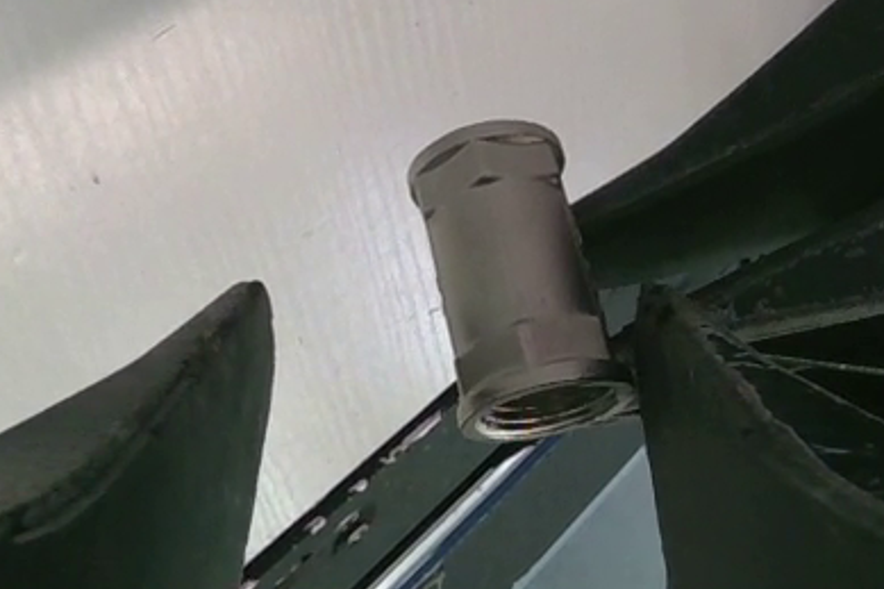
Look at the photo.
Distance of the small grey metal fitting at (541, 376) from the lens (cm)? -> Approx. 13.3 centimetres.
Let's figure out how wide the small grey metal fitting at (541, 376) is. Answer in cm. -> Approx. 2.1 centimetres.
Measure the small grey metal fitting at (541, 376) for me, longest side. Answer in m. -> Approx. 0.047 metres.
